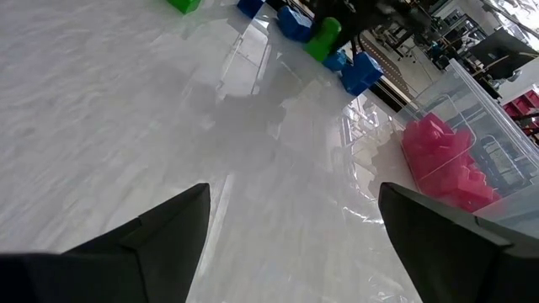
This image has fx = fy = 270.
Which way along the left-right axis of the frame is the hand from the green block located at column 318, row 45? left
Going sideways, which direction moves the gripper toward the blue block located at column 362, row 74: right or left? right
